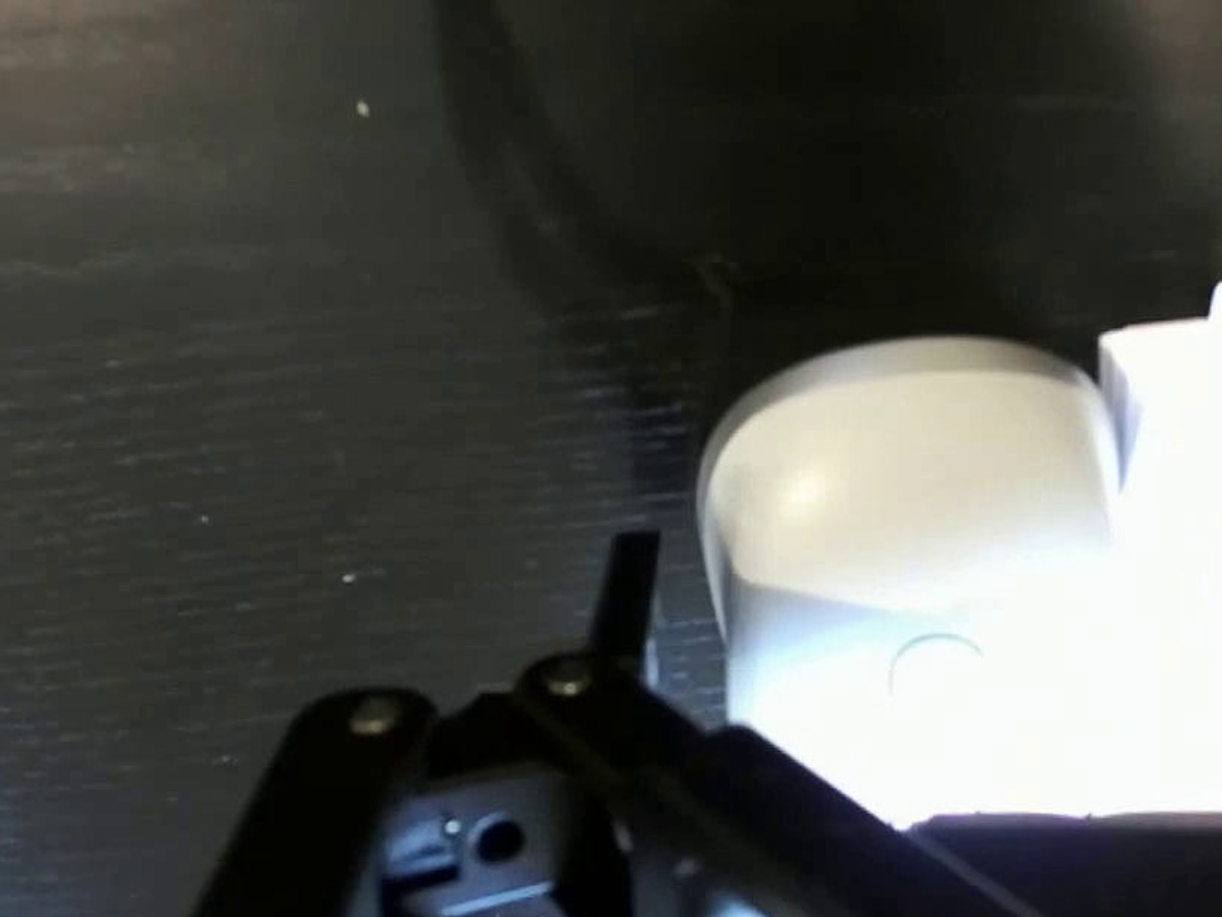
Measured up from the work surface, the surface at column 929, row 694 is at 3.8 cm.
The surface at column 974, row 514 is 2.9 cm above the work surface.
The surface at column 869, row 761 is 3.9 cm above the work surface.
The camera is 15.7 cm above the work surface.
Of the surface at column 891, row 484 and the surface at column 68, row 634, the surface at column 891, row 484 is higher.
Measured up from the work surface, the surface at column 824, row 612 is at 3.4 cm.
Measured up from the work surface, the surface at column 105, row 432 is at 0.0 cm.
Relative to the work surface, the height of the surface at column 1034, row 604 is 3.4 cm.
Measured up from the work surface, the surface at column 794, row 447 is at 2.1 cm.
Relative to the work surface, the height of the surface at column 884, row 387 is 1.7 cm.
